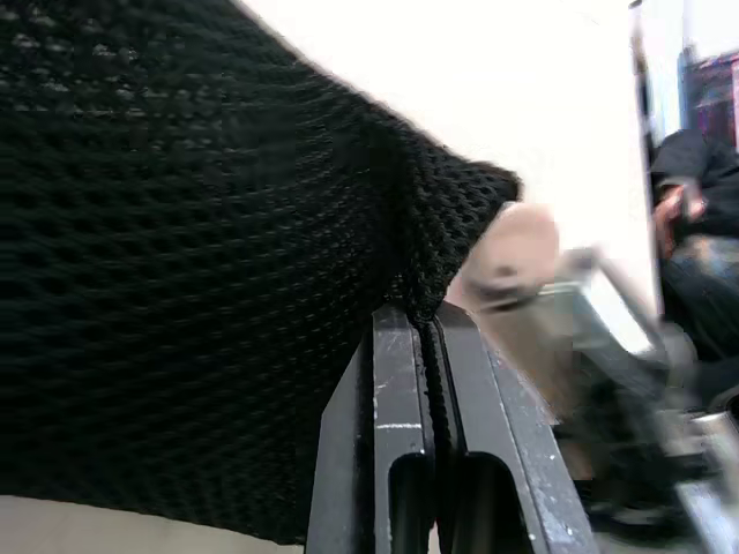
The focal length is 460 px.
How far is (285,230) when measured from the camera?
0.09 meters

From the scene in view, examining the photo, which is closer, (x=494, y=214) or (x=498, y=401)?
(x=498, y=401)

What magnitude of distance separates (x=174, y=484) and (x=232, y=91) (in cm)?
7.5

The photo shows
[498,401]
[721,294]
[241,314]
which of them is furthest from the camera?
[721,294]

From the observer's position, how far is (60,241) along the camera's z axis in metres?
0.07

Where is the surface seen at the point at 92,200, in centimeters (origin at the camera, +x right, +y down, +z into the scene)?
(-4.3, -1.2, 7.1)

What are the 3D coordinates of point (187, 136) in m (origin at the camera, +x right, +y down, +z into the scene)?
(-0.031, -0.024, 0.077)

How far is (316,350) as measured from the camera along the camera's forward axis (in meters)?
0.10

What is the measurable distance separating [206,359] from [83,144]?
4.1 centimetres

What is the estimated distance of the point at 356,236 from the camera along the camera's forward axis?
0.346 ft

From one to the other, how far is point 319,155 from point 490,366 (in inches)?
2.35

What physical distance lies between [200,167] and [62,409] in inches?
1.80

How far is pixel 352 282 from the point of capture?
0.10m

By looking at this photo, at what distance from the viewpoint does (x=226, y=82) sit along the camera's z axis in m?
0.08

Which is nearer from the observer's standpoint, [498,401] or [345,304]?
[498,401]

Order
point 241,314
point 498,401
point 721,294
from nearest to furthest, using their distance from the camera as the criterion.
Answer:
point 498,401 < point 241,314 < point 721,294

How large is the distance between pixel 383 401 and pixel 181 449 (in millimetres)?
46

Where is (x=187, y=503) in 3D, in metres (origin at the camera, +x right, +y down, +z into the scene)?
(-0.036, 0.044, 0.088)

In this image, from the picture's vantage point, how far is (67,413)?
0.07 m

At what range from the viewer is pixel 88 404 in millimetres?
75

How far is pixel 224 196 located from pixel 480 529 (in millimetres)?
66

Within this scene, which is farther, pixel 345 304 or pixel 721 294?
pixel 721 294

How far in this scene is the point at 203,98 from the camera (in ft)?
0.26
